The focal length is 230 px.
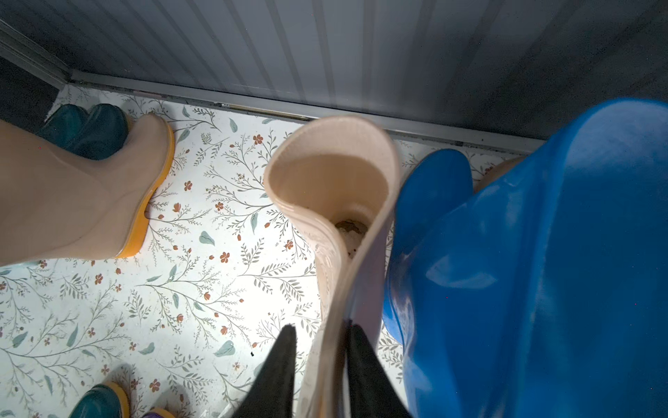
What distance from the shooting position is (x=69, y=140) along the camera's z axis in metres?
0.42

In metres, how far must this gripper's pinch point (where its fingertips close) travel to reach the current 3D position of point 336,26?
0.30

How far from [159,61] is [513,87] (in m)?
0.57

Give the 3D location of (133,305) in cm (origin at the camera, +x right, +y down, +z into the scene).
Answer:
(-31.0, 15.3, 38.2)

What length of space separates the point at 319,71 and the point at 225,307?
35.9 cm

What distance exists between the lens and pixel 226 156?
0.41 metres

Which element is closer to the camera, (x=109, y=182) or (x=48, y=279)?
(x=109, y=182)

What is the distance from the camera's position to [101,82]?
0.52m

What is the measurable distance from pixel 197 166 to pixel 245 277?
0.21 m

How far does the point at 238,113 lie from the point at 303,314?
1.116 ft

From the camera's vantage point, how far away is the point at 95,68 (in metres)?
0.52

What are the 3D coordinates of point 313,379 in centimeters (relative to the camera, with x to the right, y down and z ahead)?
(-0.3, 5.3, 7.6)

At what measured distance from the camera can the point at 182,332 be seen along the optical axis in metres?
0.36

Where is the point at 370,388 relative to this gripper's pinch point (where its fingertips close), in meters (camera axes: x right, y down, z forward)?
(0.012, -0.005, -0.033)

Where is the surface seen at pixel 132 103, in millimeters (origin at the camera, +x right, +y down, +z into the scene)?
(-388, -192, 474)

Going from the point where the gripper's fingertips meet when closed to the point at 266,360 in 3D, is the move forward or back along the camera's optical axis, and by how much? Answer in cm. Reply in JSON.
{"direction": "back", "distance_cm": 2.1}

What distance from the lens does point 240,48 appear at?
34.6 cm

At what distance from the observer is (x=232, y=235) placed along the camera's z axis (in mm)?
381

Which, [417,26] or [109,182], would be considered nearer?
[417,26]

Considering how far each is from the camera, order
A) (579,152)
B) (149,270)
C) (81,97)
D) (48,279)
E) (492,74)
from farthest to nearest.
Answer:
1. (81,97)
2. (48,279)
3. (149,270)
4. (492,74)
5. (579,152)

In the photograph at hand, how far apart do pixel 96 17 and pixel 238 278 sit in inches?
17.30

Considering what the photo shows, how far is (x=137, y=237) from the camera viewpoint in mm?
391

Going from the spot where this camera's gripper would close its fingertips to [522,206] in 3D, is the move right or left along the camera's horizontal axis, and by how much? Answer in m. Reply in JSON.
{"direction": "right", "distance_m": 0.079}

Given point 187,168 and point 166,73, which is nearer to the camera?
point 187,168

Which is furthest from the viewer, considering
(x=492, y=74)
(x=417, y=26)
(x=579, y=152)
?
(x=492, y=74)

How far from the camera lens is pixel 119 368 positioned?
36.4 cm

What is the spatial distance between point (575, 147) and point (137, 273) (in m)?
0.52
